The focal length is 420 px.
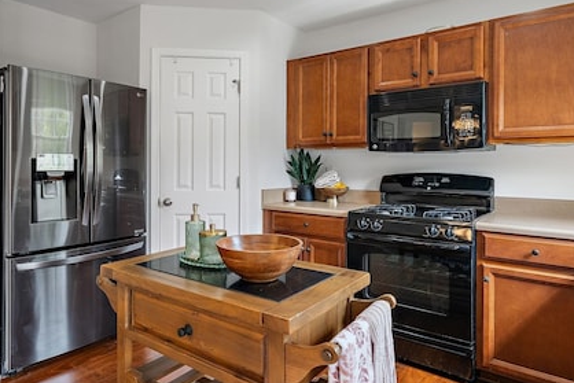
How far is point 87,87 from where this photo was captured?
2498 mm

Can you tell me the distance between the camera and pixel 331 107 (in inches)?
128

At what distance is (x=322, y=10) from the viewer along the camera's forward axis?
125 inches

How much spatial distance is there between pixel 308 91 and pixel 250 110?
1.72 ft

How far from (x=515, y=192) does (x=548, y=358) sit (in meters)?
1.04

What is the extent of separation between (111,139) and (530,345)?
2.70 metres

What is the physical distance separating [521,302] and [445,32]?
1.68 m

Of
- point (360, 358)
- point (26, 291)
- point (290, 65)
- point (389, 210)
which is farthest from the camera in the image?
point (290, 65)

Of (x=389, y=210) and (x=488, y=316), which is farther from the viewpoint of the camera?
(x=389, y=210)

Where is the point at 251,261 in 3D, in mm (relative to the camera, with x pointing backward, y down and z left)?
(-1269, 209, 109)

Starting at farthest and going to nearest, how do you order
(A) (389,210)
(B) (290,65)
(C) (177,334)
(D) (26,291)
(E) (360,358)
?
(B) (290,65) → (A) (389,210) → (D) (26,291) → (C) (177,334) → (E) (360,358)

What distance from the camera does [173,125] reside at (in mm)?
3094

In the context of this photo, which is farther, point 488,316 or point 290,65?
point 290,65

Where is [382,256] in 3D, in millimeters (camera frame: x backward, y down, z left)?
(-2733, 404, -600)

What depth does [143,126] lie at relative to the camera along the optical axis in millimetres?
2895

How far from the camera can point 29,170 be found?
2.28 meters

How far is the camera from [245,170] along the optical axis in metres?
3.20

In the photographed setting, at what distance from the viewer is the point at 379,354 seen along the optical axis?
3.98 feet

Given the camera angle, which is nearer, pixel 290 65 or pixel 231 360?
pixel 231 360

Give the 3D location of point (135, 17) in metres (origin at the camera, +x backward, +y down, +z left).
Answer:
(-3.04, -1.34, 1.17)

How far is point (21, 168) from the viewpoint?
88.6 inches

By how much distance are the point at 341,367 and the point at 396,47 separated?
243 centimetres

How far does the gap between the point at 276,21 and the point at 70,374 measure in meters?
2.91
